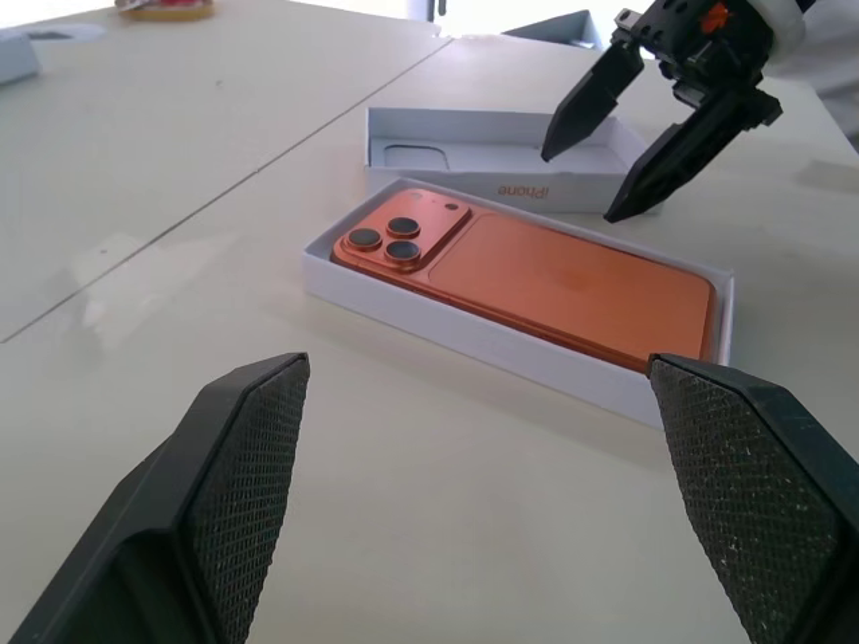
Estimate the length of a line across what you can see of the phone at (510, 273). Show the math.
Physical size ≈ 15.4 cm
Edges: (357, 225), (711, 336)
Size in the image = √((711 − 357)² + (336 − 225)²) = 371 px
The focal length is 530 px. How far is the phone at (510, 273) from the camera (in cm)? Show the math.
Depth = focal length × physical size ÷ size in the image = 530 × 15.4 ÷ 371 = 22.0 cm
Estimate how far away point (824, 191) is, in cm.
35.7
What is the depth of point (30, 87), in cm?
41.5
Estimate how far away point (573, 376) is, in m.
0.196
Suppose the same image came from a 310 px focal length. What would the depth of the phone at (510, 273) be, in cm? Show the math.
Depth = focal length × physical size ÷ size in the image = 310 × 15.4 ÷ 371 = 12.9 cm
